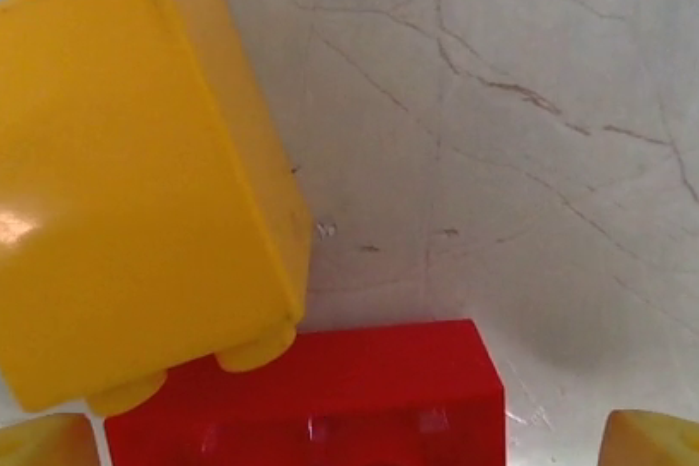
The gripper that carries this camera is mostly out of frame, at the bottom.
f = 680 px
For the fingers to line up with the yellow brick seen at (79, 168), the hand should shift 25 millimetres to the left.
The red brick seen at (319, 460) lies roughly 8 millimetres from the fingertips.
